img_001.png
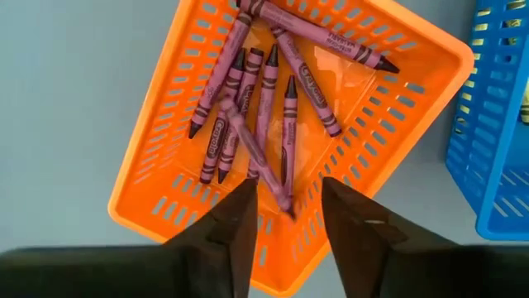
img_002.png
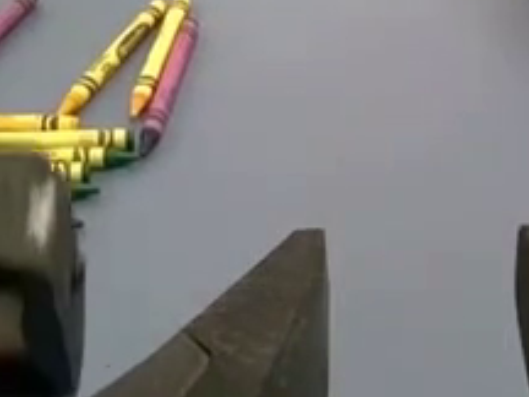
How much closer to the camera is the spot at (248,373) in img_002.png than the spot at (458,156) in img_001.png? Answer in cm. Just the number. 8
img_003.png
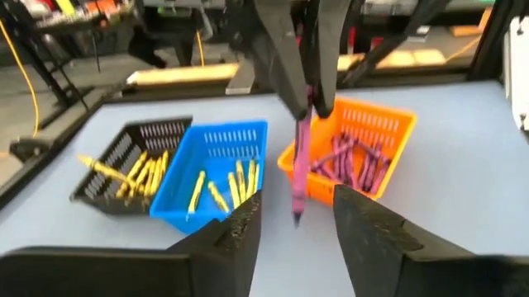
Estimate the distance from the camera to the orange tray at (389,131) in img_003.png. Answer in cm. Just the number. 36
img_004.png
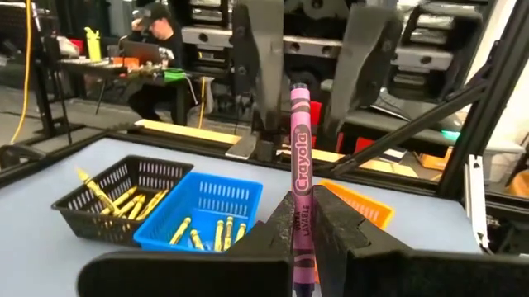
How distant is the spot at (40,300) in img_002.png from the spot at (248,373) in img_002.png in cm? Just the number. 4
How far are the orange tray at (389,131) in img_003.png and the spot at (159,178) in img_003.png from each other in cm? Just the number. 32
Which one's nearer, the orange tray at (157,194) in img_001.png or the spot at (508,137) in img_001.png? spot at (508,137) in img_001.png
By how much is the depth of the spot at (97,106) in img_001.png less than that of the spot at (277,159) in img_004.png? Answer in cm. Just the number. 38
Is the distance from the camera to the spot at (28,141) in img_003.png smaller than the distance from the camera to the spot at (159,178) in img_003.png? No
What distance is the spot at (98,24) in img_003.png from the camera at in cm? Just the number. 166
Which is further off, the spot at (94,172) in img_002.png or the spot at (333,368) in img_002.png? spot at (94,172) in img_002.png
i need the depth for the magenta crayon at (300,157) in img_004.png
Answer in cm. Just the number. 10
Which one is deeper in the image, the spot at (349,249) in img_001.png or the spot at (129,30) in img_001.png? spot at (129,30) in img_001.png
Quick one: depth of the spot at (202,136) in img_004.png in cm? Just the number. 69
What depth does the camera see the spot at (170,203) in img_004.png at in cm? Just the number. 33
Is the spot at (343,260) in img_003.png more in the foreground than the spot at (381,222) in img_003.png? No
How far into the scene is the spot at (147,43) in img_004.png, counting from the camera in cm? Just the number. 204
